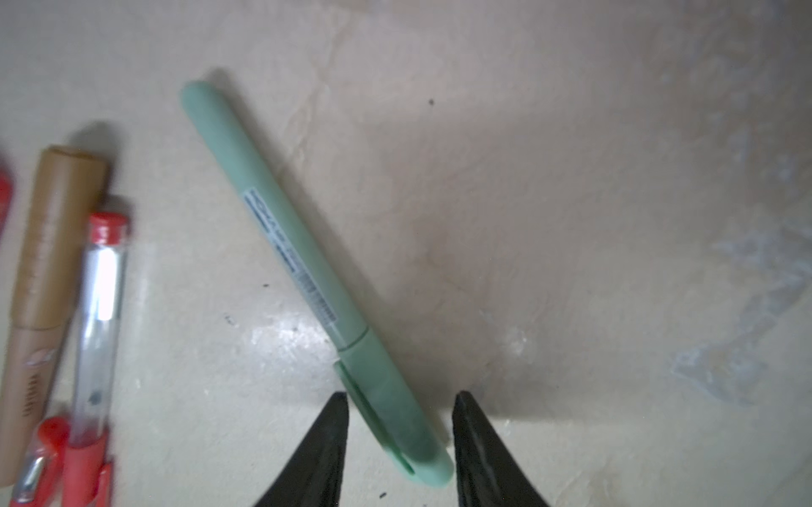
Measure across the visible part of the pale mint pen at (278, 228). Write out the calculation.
Actual span ≈ 14.3 cm
Edges: (190, 83), (437, 486)
Span in pixels = √((437 - 190)² + (486 - 83)²) = 473 px
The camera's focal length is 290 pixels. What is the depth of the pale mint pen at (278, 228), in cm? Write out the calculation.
Distance from the camera = focal length · actual span / span in pixels = 290 · 14.3 / 473 = 8.8 cm
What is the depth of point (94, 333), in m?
0.101
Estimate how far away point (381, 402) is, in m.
0.094
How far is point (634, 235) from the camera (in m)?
0.087
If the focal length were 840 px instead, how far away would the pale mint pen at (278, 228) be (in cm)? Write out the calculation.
Distance from the camera = focal length · actual span / span in pixels = 840 · 14.3 / 473 = 25.4 cm
